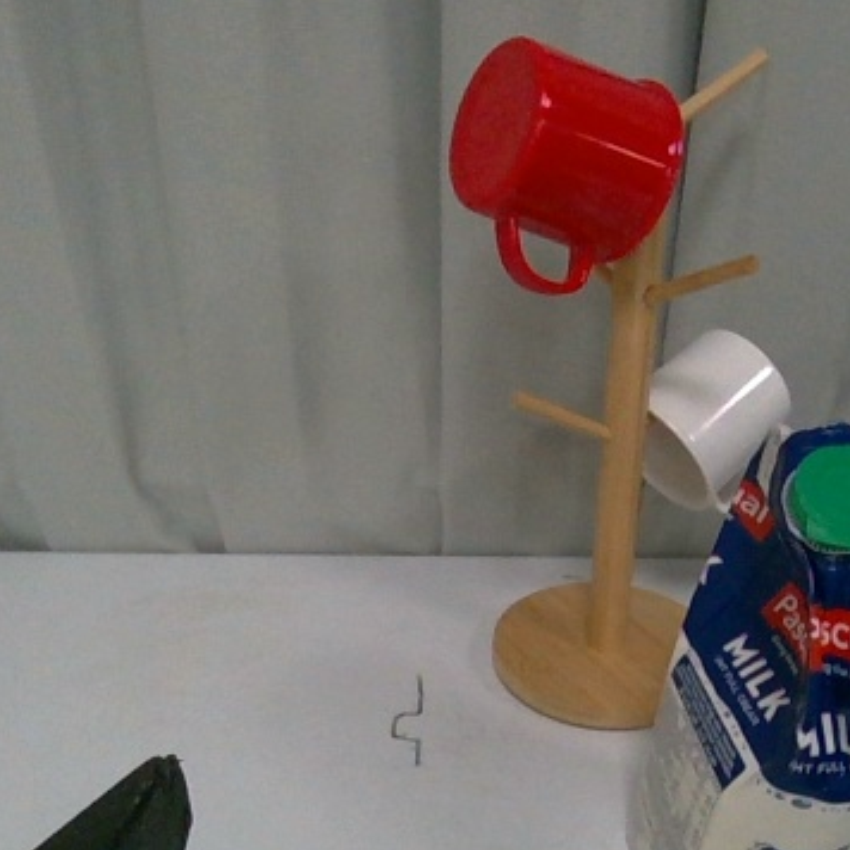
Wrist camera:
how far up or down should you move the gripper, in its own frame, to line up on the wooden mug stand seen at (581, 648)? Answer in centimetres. 23.5 down
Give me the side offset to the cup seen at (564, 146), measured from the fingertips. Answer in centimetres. 2.6 to the right
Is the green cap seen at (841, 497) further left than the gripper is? No.
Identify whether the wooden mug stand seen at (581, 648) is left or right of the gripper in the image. right
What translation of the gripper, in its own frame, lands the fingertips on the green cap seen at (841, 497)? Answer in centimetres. 10.0 to the right; 5.3 down; 17.5 forward
